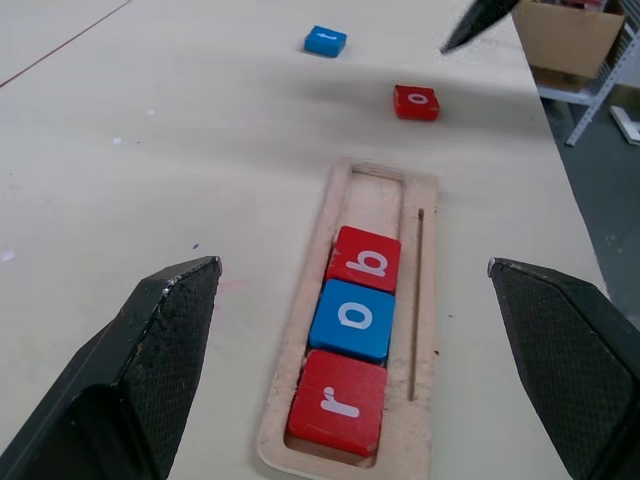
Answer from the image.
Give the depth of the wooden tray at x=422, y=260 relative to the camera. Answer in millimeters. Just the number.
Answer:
195
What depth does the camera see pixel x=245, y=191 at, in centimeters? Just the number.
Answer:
21.9
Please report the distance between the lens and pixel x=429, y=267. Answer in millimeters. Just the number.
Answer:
193
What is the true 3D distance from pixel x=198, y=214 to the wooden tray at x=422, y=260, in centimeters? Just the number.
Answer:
11.7
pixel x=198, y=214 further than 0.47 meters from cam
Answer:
No
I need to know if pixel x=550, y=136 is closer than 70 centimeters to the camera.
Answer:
Yes
